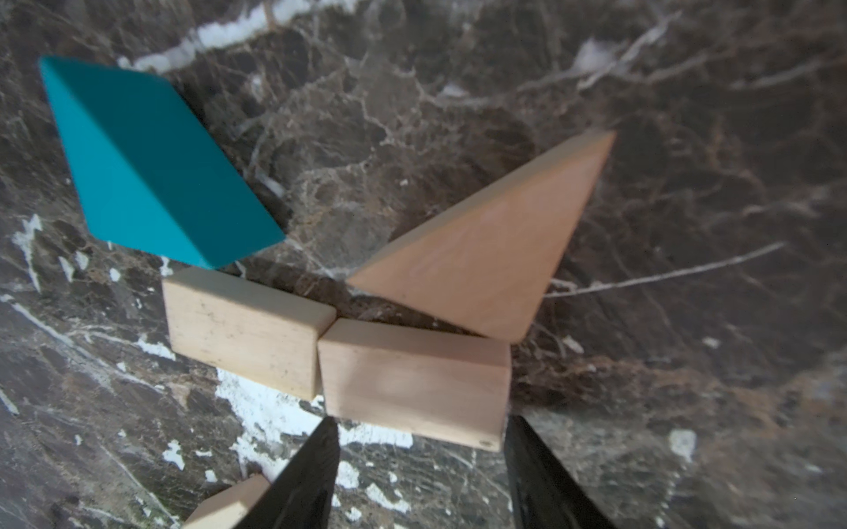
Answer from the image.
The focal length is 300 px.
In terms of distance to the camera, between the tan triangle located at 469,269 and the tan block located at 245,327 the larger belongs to the tan block.
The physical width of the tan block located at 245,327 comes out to 3.1 cm.
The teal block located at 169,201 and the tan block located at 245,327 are 4.4 cm apart.
